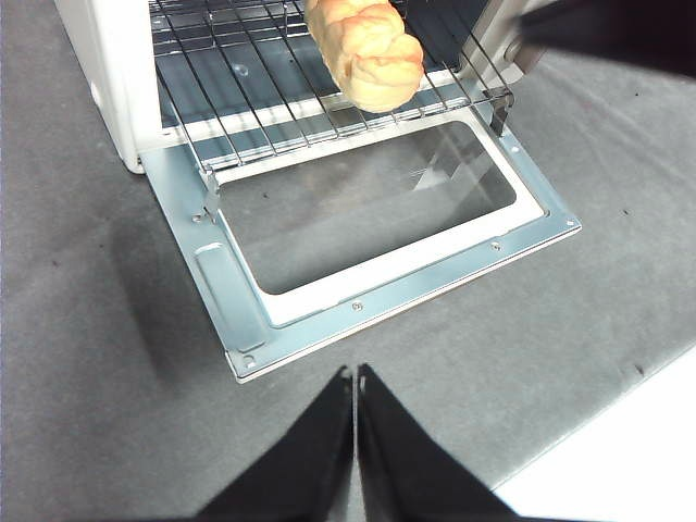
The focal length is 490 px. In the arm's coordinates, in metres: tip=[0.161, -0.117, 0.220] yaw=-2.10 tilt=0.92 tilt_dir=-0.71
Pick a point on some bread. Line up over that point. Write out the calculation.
Bread: at (368, 42)
Spot straight below the gripper: (278, 485)
Offset right in the image ≈ 0.022 m
Offset up in the image ≈ 0.234 m
Image right, in the arm's axes = (cos(yaw), sin(yaw)) = (cos(-2.10), sin(-2.10)) = (-0.505, -0.863)
Image up, in the arm's axes = (-sin(yaw), cos(yaw)) = (0.863, -0.505)
Move = offset right × image right + offset up × image up = 0.022 × (-0.505, -0.863) + 0.234 × (0.863, -0.505) = (0.191, -0.137) m
Goal = tip + move = (0.161, -0.117) + (0.191, -0.137) = (0.352, -0.254) m
Distance to move = √(0.191² + (-0.137)²) = 0.235 m
Lined up to begin with (within 0.02 m)? 0.235 ≥ 0.02, so no
